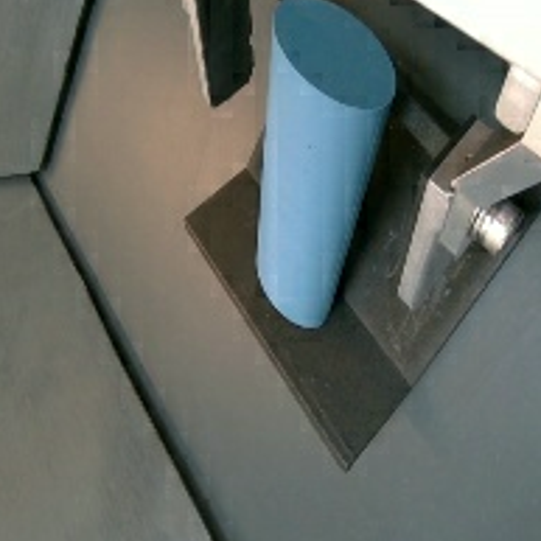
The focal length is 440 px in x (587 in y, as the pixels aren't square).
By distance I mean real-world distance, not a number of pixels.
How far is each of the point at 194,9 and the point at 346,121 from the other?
0.06m

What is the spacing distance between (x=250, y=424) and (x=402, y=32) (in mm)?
178

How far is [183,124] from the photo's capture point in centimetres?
27.1

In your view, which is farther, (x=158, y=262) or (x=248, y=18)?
(x=158, y=262)

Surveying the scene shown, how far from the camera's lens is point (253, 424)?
0.26 m

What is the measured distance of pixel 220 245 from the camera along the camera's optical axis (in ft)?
0.71

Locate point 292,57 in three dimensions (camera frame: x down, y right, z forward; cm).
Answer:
(-4.5, 0.6, 12.2)

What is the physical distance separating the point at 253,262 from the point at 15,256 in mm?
237

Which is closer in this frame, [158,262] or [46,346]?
[158,262]

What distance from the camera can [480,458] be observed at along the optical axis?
18.3 centimetres

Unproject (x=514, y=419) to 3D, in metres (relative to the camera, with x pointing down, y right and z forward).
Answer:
(0.046, 0.099, 0.174)

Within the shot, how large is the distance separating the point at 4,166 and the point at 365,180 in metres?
0.34

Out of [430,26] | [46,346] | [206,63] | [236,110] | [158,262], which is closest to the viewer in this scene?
[206,63]

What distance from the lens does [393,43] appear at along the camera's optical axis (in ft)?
0.62

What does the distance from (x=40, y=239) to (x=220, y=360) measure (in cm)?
18.5

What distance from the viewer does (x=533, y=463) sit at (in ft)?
0.56

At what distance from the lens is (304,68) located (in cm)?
12.0

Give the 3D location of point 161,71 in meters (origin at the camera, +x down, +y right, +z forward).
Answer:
(-0.095, -0.069, 0.278)

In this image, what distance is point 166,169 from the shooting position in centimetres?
28.2

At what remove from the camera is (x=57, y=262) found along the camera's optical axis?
347mm

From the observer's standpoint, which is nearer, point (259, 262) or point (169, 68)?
point (259, 262)

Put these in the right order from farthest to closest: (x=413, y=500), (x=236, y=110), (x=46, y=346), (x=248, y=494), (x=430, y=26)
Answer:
(x=46, y=346)
(x=248, y=494)
(x=236, y=110)
(x=413, y=500)
(x=430, y=26)

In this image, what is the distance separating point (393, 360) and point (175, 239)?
15.3cm
